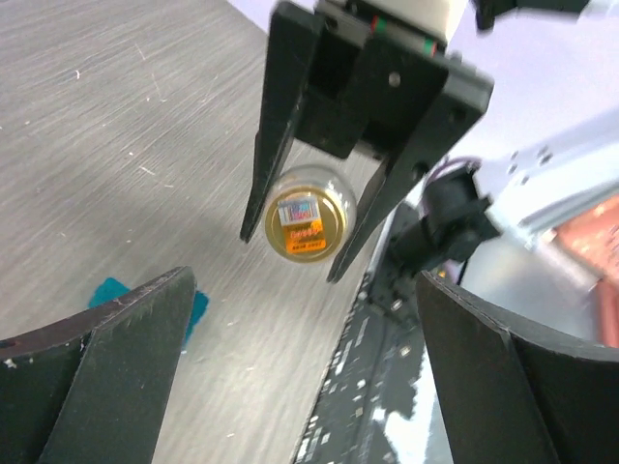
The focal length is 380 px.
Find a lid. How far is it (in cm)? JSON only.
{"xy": [306, 222], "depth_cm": 16.9}
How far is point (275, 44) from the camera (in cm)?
16.4
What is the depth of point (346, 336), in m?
0.408
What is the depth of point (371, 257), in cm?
49.1
